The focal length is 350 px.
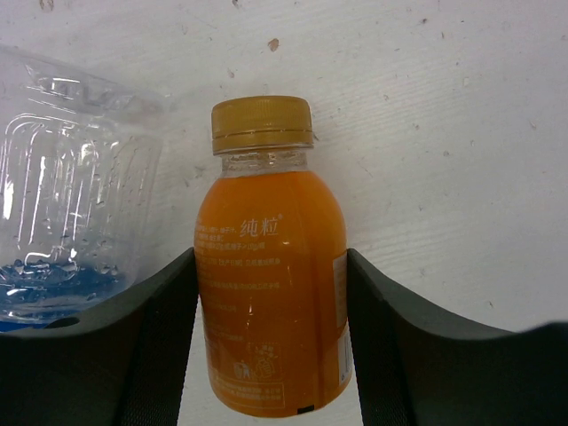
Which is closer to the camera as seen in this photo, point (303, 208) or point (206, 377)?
point (303, 208)

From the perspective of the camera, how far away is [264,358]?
0.383 ft

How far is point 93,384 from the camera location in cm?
6.2

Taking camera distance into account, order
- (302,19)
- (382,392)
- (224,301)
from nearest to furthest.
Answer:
(382,392) < (224,301) < (302,19)

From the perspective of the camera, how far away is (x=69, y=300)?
13.5 centimetres

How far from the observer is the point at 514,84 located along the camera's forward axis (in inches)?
6.46

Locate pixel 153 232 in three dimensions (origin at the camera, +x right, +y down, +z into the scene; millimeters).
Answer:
(-70, 9, 178)

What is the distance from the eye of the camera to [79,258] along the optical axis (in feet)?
0.437

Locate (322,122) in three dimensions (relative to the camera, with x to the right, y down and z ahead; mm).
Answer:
(16, -45, 168)

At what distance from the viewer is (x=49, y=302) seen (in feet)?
0.429

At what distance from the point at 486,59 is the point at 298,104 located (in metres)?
0.102

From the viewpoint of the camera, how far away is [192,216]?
17.6cm

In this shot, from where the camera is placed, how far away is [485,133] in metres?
0.168

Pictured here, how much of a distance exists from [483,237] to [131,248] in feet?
0.578

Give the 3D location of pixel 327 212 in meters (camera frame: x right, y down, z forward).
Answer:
(0.014, -0.001, 0.126)

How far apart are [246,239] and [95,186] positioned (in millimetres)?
65

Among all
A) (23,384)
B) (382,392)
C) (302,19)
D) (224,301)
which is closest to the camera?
(23,384)

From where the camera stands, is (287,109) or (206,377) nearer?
(287,109)

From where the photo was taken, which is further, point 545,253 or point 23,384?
point 545,253

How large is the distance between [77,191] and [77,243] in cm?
2.0

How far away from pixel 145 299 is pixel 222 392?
5.9cm

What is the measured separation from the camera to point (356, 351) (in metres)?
0.117

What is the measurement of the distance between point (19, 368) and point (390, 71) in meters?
0.170
